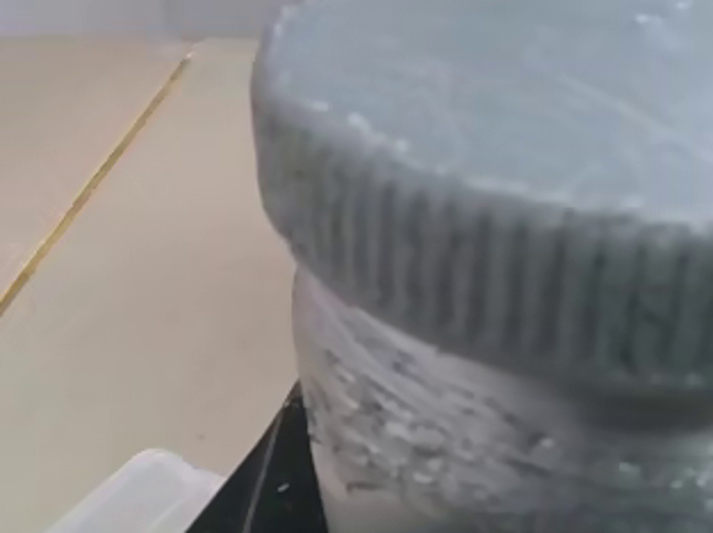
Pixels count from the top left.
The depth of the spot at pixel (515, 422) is 0.05 metres.
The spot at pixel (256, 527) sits 0.07 metres from the camera.
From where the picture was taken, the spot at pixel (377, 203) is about 0.06 metres away.
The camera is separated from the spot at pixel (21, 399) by 0.35 metres.
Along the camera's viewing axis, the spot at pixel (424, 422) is 0.05 metres out.
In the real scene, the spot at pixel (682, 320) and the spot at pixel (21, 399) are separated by 0.33 metres, point to point.
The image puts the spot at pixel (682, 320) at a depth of 0.05 metres.
